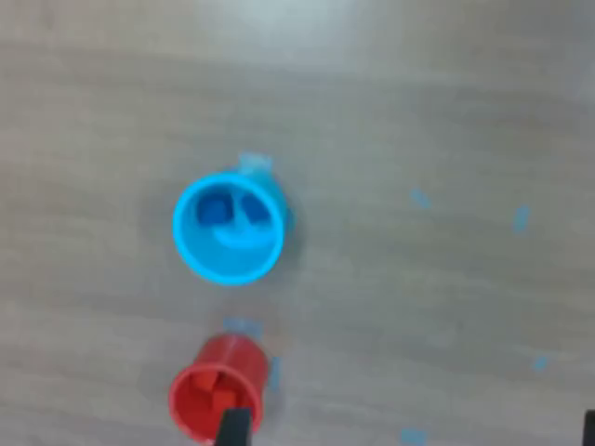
Need depth of the surface at (34, 291) from the camera.
A: 63.1 centimeters
B: 131.5 centimeters
C: 273.8 centimeters
-> A
What distance separates the surface at (542, 406) from the camera?
A: 100.0 centimeters
B: 59.1 centimeters
-> B
The surface at (552, 135) vs the surface at (195, 329), which is nearer the lens?
A: the surface at (552, 135)
B: the surface at (195, 329)
-> A
how far the surface at (195, 329) from the surface at (579, 27)
A: 226.0 centimeters
B: 133.3 centimeters
C: 46.4 centimeters
D: 78.6 centimeters
-> C
Is the surface at (462, 52) or the surface at (469, 422) the nearer one?
A: the surface at (462, 52)
B: the surface at (469, 422)
-> A
Depth to the surface at (579, 27), please.
A: 27.6 centimeters
B: 47.1 centimeters
-> B
